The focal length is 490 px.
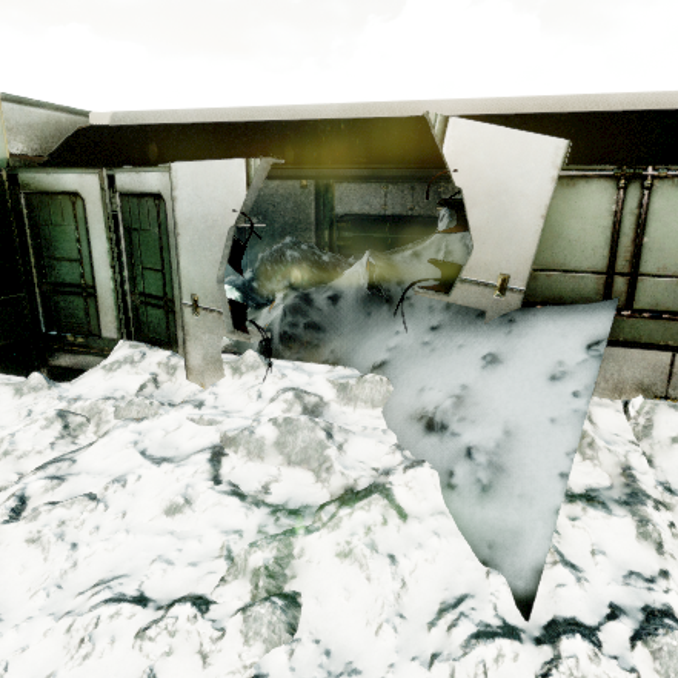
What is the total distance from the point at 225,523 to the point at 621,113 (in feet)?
19.8

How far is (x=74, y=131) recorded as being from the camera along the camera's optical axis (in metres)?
7.85

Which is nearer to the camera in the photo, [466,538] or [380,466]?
[466,538]

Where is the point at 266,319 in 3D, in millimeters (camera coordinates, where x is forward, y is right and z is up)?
(7859, -1130, 327)

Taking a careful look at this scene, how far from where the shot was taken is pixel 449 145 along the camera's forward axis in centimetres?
493

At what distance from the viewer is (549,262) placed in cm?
519

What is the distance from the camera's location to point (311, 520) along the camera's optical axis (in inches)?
153

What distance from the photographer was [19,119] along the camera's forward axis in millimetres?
7602

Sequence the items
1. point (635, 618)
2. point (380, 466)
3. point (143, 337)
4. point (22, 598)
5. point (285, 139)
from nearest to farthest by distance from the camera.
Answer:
point (635, 618) < point (22, 598) < point (380, 466) < point (285, 139) < point (143, 337)

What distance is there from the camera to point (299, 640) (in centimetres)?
302

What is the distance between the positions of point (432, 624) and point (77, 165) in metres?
7.28

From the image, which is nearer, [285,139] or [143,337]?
[285,139]

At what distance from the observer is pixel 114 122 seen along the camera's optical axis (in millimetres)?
7980

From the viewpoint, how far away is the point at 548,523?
3.46m

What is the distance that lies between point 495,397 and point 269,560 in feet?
8.21

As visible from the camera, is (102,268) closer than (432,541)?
No

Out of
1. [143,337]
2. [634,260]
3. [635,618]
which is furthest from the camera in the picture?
[143,337]

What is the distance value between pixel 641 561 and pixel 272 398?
3.67 m

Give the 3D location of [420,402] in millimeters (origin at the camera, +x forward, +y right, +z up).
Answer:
(5071, 852, -647)

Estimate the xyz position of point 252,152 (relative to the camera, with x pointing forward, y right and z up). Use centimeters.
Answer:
(644, -111, 244)

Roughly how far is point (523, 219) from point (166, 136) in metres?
5.17

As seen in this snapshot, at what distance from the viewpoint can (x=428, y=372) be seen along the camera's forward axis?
546cm

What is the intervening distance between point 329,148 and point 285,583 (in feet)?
16.2
